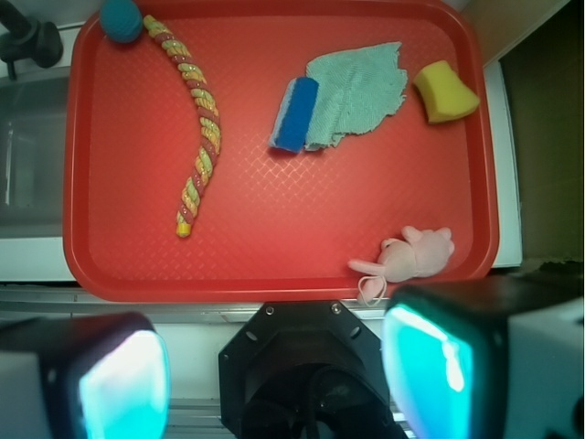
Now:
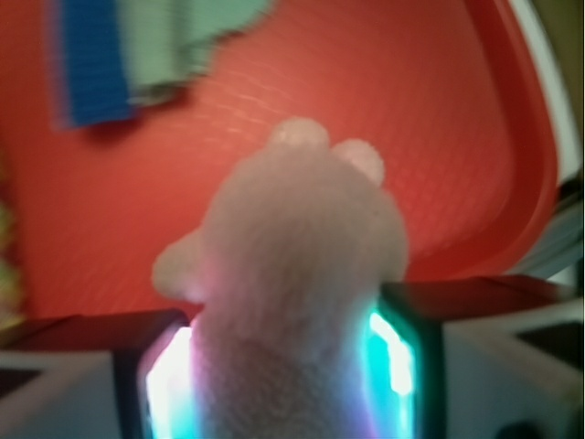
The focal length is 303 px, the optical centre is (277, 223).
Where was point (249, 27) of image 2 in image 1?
[362, 135]
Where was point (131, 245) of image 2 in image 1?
[268, 208]
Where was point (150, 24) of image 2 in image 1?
[324, 118]
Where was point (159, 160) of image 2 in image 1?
[299, 175]
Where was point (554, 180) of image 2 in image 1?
[488, 257]
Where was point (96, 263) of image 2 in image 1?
[247, 210]
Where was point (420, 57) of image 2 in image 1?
[435, 175]
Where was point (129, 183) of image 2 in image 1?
[281, 180]
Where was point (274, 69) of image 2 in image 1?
[367, 156]
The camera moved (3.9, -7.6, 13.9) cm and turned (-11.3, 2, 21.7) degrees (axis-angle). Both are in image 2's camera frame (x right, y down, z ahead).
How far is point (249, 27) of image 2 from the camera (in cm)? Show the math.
Same point in image 1: (362, 135)
Lens distortion: too large to triangulate
Depth ~ 13.6 cm
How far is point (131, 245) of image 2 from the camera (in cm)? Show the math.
Same point in image 1: (268, 208)
Lens distortion: small
With the camera's turn undone = (268, 208) rotated by (11.3, -2, -21.7) degrees = (241, 155)
Disparity in x = 241 - 131 = 110 px
Pixels from centre = 241 - 277 = -36 px
Depth = (focal length * move right - pixels from centre * move ahead) / disparity = (303 * 3.9 - (-36) * 13.9) / 110 = (1181.7 - (-500.4)) / 110 = 1682.1 / 110 = 15.3 cm
